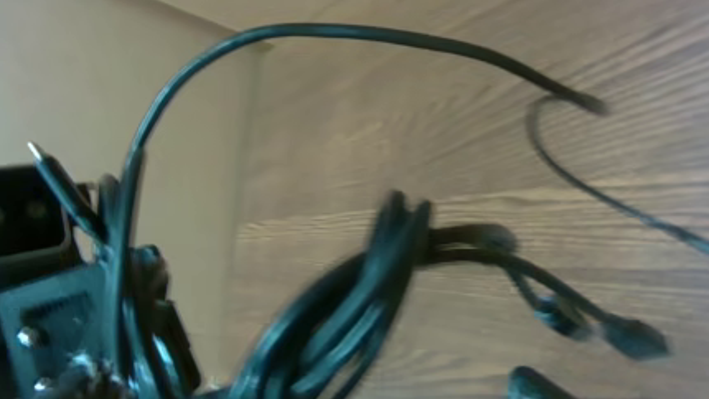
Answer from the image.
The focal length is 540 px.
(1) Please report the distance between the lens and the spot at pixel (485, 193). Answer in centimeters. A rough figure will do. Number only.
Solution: 56
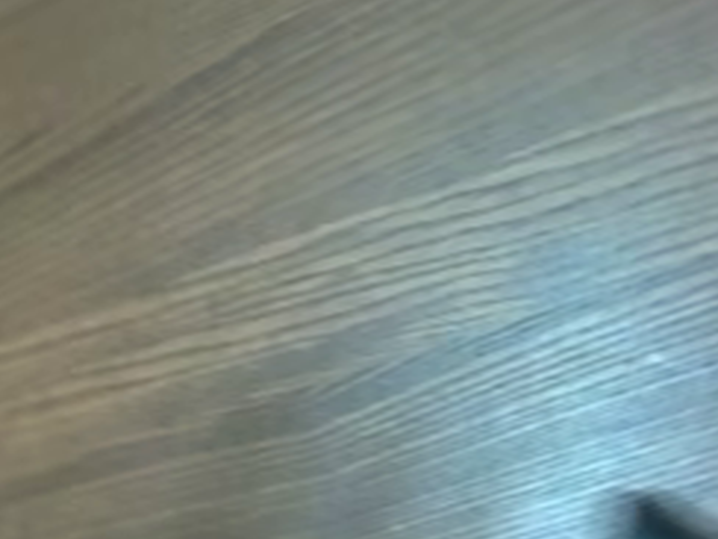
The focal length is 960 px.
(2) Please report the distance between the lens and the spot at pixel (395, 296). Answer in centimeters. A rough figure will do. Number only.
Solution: 44
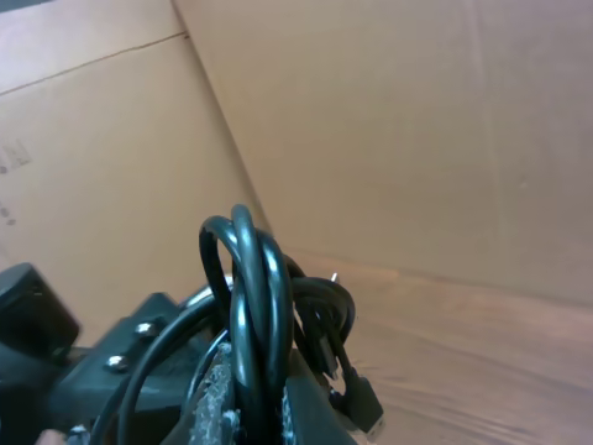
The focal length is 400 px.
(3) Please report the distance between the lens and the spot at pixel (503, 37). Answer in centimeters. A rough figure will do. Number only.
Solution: 55
